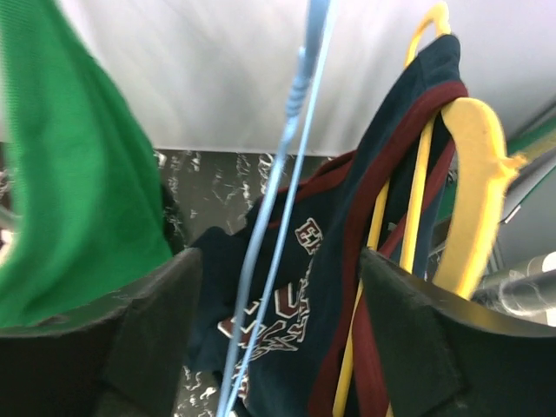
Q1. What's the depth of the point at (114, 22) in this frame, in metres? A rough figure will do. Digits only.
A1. 0.40

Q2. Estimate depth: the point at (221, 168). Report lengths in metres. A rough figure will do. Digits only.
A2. 0.64

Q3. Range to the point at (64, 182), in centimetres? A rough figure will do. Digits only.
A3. 19

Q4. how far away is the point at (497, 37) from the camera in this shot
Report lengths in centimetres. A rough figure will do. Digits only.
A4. 44

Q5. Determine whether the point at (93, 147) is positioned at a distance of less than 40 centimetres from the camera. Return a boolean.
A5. true

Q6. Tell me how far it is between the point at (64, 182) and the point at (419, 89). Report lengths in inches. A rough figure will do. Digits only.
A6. 8

